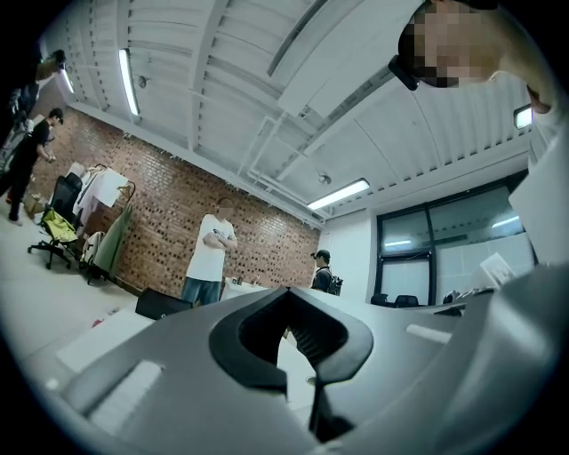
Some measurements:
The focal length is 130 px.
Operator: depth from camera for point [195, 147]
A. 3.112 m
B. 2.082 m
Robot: B.
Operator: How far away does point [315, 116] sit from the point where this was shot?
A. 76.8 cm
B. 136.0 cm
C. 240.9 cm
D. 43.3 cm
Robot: B.
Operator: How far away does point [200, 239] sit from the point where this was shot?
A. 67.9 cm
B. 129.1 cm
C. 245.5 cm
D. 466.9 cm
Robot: B.
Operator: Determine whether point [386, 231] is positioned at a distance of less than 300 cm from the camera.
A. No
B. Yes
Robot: B.
